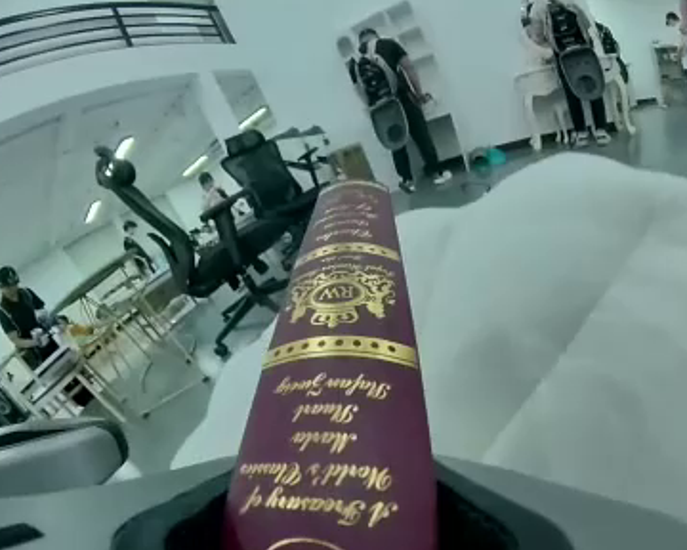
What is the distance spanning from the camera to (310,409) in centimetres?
7.3

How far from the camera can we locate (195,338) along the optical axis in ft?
5.691

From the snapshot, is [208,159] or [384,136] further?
[208,159]

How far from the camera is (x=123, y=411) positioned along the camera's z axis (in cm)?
127.6

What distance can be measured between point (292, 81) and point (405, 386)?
4172mm

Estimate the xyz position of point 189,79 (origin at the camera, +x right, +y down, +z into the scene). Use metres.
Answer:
(-1.799, -2.378, 2.904)

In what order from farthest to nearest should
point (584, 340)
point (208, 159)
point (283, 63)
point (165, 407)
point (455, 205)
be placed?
point (208, 159) > point (283, 63) > point (455, 205) > point (165, 407) > point (584, 340)

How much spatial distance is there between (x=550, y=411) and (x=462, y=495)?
0.151 meters

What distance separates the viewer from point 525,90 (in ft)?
7.343

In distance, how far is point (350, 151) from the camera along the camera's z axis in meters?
3.274

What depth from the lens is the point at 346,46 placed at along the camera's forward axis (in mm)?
2828

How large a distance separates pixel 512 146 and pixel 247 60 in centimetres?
355.7

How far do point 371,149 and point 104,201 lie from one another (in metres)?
5.577

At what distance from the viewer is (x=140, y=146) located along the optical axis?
4.075 metres

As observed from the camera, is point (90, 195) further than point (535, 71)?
Yes

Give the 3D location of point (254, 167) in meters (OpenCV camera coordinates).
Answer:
(-0.723, -0.897, 2.273)

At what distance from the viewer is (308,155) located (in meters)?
2.184

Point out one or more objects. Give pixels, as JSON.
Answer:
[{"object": "white seat", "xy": [661, 327]}]
